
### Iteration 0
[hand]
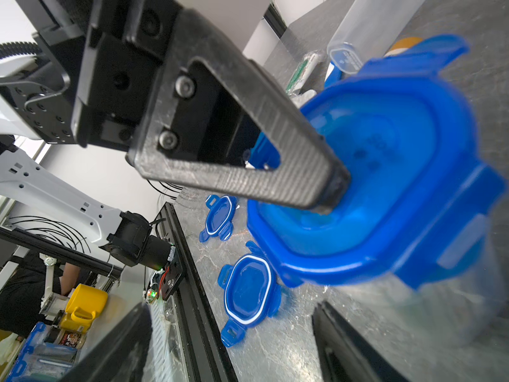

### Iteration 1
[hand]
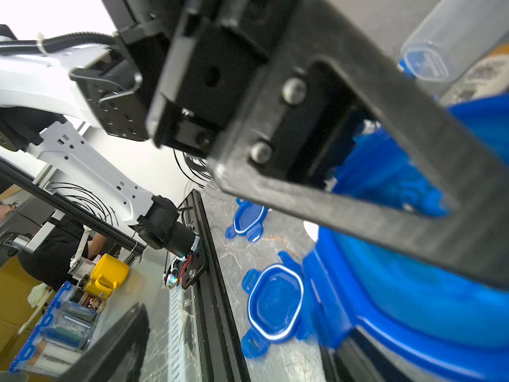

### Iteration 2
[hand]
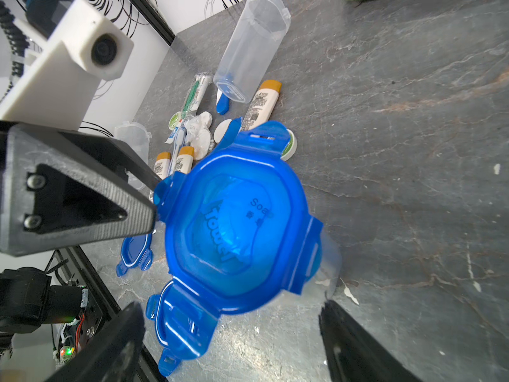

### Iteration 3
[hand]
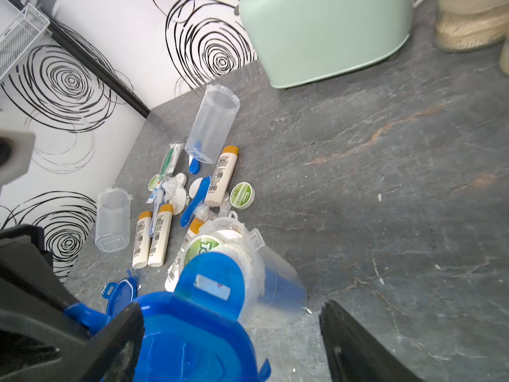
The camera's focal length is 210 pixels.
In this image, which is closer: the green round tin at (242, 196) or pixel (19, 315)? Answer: pixel (19, 315)
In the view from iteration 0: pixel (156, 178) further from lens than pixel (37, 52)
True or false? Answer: False.
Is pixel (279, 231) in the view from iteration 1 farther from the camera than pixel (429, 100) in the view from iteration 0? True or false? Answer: True.
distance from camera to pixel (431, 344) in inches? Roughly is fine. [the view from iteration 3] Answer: 8
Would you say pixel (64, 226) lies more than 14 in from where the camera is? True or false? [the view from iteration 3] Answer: True.
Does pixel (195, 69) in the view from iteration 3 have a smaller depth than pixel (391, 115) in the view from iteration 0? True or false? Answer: False.
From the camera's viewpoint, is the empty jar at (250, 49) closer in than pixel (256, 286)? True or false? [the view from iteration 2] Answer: False.
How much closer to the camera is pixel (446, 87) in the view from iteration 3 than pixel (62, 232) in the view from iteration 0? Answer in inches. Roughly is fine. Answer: 13
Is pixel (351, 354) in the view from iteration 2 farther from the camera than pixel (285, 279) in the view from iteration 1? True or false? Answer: False.
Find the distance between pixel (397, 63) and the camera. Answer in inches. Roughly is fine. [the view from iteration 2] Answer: 11
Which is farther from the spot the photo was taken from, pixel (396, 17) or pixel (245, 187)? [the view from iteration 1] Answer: pixel (396, 17)
